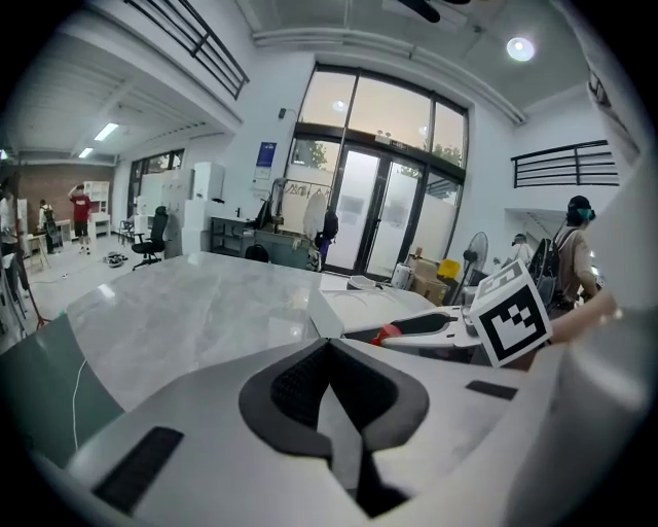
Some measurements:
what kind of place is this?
it's a big, bright indoor workspace with white walls and a high ceiling.
What distance separates the point at (387, 334) from the camera?
around 0.7ft
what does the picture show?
a fisheye view over a gripper's dark jaws, with a shiny pale tabletop, a black and white marker cube, tall glass doors and a few people in the background.
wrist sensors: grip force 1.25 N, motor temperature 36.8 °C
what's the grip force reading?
the grip force reads 1.25 N.
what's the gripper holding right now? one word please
nothing
